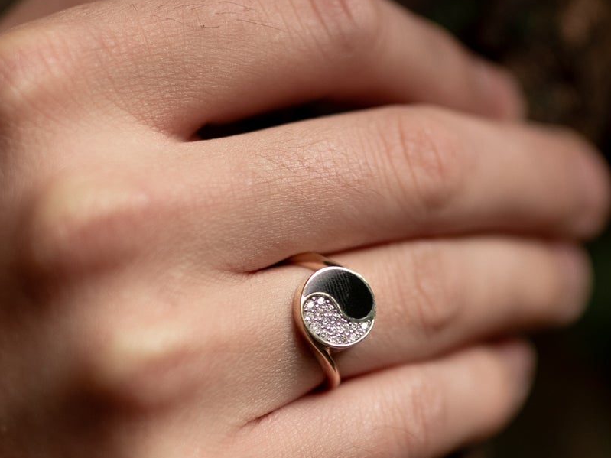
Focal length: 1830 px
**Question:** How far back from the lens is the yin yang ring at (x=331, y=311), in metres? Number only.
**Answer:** 0.261

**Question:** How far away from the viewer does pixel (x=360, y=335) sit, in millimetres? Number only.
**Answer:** 263

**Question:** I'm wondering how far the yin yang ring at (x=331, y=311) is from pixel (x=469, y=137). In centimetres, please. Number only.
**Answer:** 3.9

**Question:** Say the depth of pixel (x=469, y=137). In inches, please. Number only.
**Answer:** 11.0

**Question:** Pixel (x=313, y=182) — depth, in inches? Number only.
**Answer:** 10.2

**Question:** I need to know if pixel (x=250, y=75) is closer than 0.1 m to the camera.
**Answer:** no

